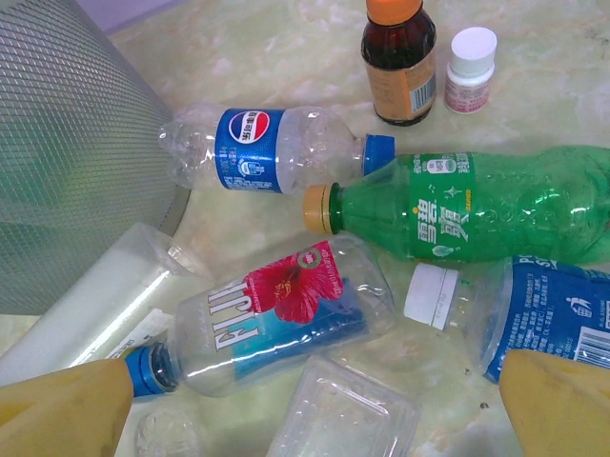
> Suppose the yellow-capped green bottle located at (477, 207) got nudged directly toward the blue-capped bottle located at (280, 151). Would it move to the right or left in the image? Return JSON.
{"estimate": "left"}
> Which is nearer to bumping into the top border of the picture: the orange-capped vial or the blue-capped bottle located at (280, 151)? Return JSON.
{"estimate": "the orange-capped vial"}
> If the gripper must move away from the orange-capped vial, should it shift right or left in this view? Return JSON.
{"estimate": "left"}
> To centre the orange-capped vial in a zoomed-in view, which direction should the image itself be dragged, right or left? Return JSON.
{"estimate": "left"}
> In Hebrew reading order, which of the blue-capped bottle located at (280, 151) or the yellow-capped green bottle located at (477, 207) would be read last? Return JSON.
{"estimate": "the blue-capped bottle"}
> Reading the photo as a north-up map, which of the orange-capped vial or the yellow-capped green bottle located at (477, 207) would you reach first when walking in from its southern edge? Return JSON.
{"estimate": "the yellow-capped green bottle"}
